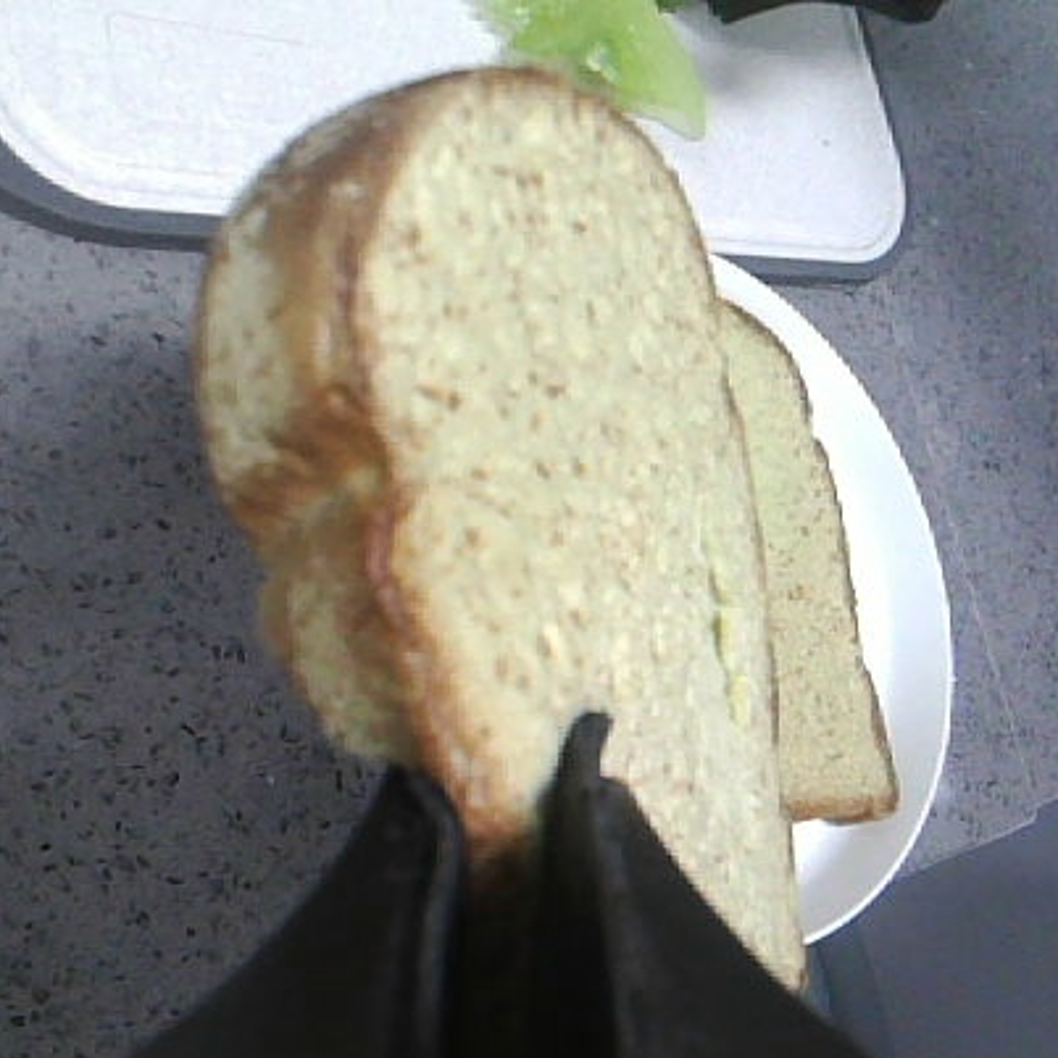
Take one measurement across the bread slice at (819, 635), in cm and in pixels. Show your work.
True size ≈ 12.9 cm
Edge pixels: (783, 347), (843, 819)
Apparent size = √((843 - 783)² + (819 - 347)²) = 476 px
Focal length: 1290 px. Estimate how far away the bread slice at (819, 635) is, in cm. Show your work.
Depth = focal length · true size / apparent size = 1290 · 12.9 / 476 = 35.0 cm
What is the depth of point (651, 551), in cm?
14.4
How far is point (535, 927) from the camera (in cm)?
11.3
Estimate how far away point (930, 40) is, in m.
0.485
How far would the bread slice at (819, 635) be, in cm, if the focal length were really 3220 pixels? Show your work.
Depth = focal length · true size / apparent size = 3220 · 12.9 / 476 = 87.3 cm
